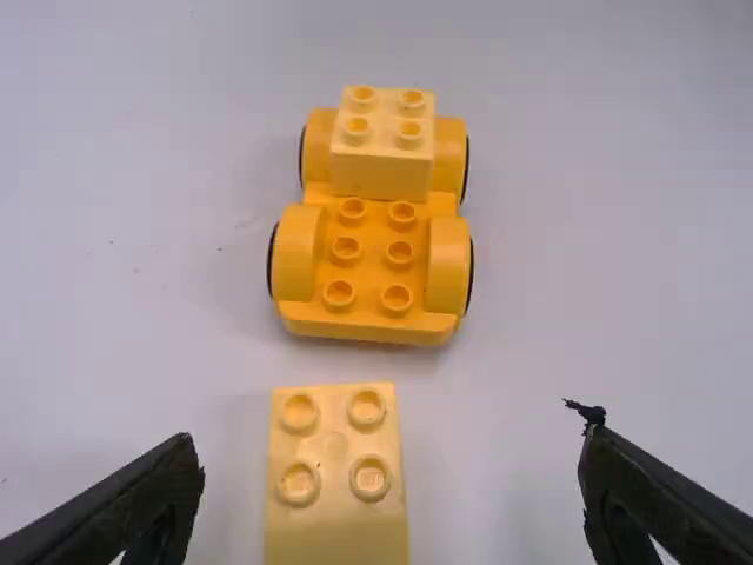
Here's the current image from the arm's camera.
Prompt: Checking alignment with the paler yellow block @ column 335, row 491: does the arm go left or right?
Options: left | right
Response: left

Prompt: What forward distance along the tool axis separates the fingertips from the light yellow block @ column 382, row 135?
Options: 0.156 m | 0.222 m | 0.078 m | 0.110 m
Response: 0.078 m

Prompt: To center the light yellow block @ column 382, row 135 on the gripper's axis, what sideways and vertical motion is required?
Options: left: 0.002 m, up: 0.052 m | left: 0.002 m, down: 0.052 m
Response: left: 0.002 m, up: 0.052 m

